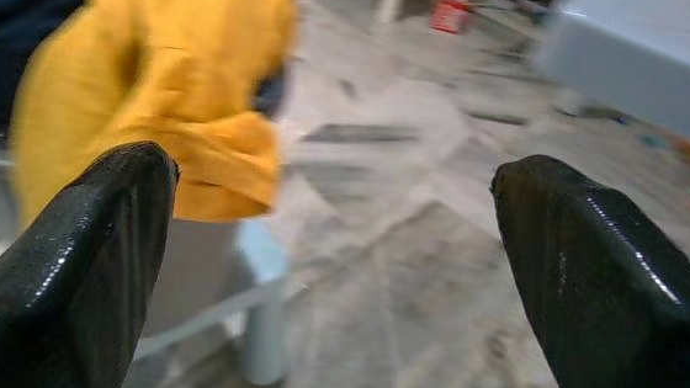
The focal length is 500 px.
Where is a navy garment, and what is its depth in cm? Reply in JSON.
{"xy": [5, 10], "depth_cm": 32.9}
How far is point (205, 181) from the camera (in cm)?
32.0
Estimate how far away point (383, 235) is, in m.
1.169
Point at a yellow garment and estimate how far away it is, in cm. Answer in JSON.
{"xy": [171, 43], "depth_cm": 33.4}
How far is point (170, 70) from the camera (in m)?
0.321
